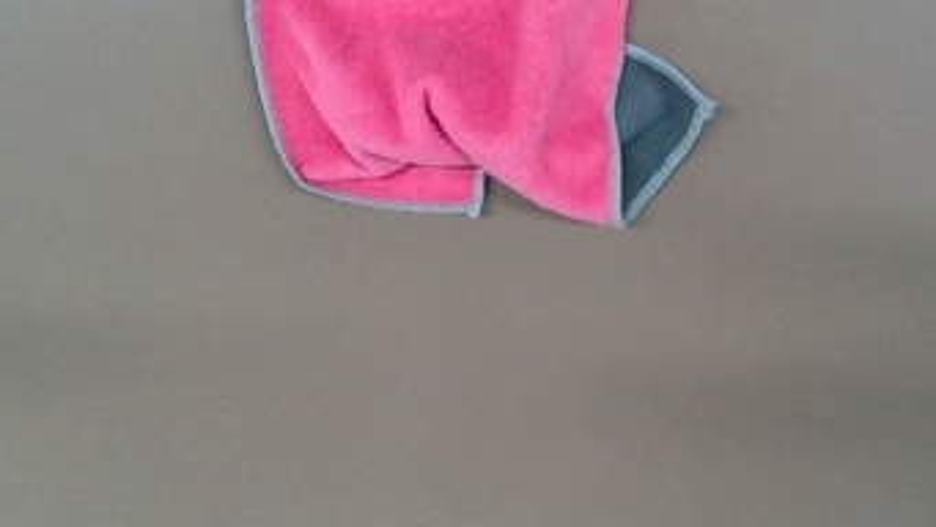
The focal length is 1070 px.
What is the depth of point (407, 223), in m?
0.58
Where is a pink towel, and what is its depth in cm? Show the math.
Position in the image: (424, 67)
Opposite edges: (253, 54), (711, 106)
Size in pixels = √((711 − 253)² + (106 − 54)²) = 461 px
Physical size ≈ 24.3 cm
Depth = focal length × physical size / size in pixels = 1070 × 24.3 / 461 = 56.4 cm
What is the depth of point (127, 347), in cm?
60.2
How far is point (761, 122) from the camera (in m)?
0.57
